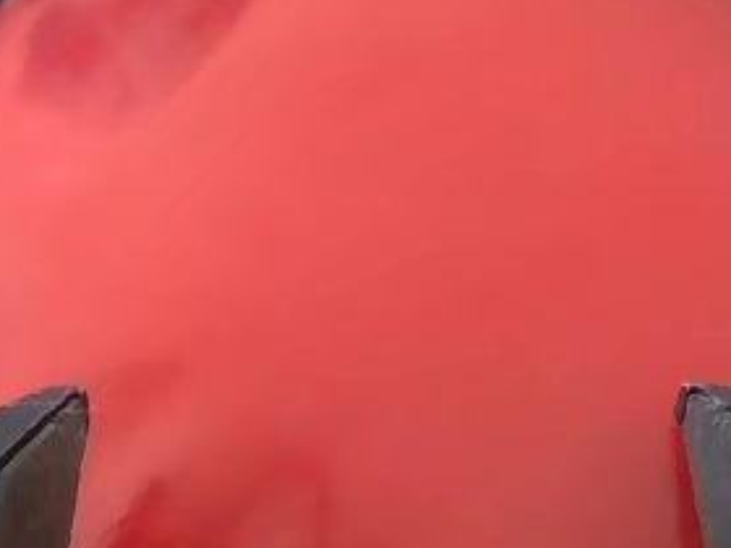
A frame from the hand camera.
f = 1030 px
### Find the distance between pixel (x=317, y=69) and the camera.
154 mm

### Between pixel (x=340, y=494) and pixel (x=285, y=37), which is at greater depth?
Pixel (x=285, y=37)

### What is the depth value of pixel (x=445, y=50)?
155 mm

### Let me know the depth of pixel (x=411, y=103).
151 mm

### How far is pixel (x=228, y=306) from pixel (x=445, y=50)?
50 mm

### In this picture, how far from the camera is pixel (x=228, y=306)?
140 mm

